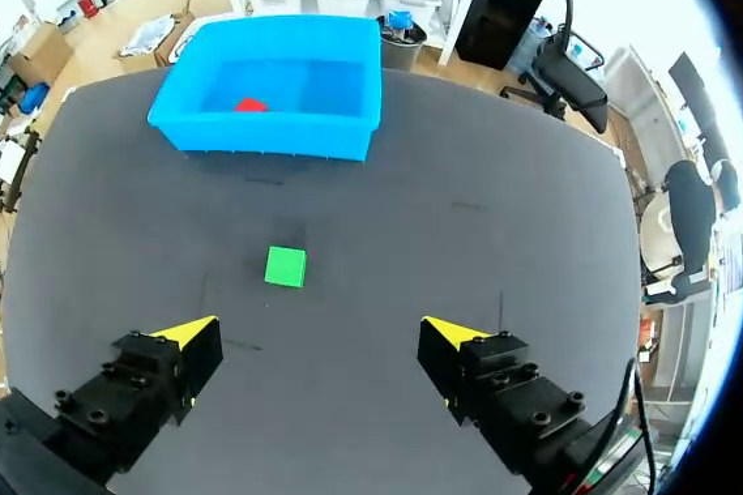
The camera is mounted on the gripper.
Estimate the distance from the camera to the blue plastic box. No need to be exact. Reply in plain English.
The depth of the blue plastic box is 21 cm.
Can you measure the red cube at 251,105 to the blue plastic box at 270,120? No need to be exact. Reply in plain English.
A string stretched from the red cube at 251,105 to the blue plastic box would measure 7 cm.
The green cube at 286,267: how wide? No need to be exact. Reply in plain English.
To fit around the green cube at 286,267, the fingers should spread 3 cm.
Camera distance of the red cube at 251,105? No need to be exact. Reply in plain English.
The depth at the red cube at 251,105 is 26 cm.
